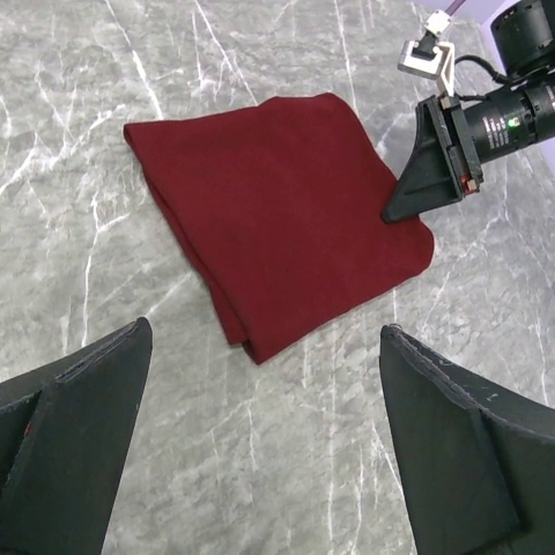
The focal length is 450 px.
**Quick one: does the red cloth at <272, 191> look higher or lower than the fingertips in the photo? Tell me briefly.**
In the photo, the red cloth at <272, 191> appears higher than the fingertips.

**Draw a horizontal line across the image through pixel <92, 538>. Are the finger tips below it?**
No.

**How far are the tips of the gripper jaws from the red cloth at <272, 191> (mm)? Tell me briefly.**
Around 292 mm, I'd say.

